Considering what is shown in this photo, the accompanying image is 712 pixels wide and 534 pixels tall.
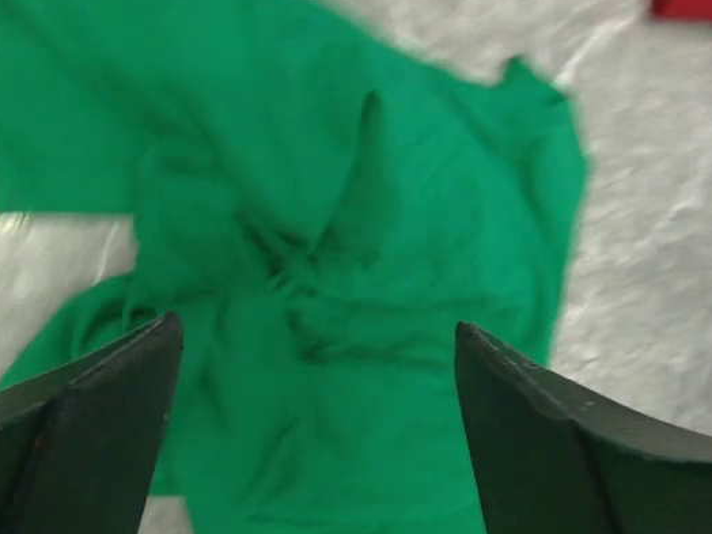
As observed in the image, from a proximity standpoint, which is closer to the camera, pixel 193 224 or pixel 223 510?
pixel 193 224

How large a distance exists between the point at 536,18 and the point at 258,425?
13.88 inches

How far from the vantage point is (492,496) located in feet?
0.376

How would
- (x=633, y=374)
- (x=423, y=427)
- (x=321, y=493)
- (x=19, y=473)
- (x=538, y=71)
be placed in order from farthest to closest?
(x=633, y=374), (x=538, y=71), (x=423, y=427), (x=321, y=493), (x=19, y=473)

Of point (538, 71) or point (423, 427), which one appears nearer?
point (423, 427)

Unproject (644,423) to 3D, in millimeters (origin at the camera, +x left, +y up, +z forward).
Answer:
(-44, -24, 82)

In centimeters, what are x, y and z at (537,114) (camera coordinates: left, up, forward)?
(-13.4, 11.2, 39.6)

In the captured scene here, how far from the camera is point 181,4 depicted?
0.822 feet

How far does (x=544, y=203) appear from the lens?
38.4cm

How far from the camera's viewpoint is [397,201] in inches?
10.89

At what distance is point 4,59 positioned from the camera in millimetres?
230

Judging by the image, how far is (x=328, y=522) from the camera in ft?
1.024

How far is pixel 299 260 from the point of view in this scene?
28.3 centimetres

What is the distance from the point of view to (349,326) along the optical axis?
12.53 inches

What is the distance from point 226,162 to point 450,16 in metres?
0.205

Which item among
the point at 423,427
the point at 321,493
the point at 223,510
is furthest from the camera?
the point at 423,427

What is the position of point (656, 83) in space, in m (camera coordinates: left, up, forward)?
(-0.271, 0.165, 0.484)

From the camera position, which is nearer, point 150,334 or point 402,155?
point 150,334

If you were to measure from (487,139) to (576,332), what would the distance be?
0.617ft

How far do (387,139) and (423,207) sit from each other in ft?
0.167

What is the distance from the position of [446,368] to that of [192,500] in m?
0.171

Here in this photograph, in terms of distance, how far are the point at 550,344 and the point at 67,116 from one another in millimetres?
345

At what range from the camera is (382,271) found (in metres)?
0.306
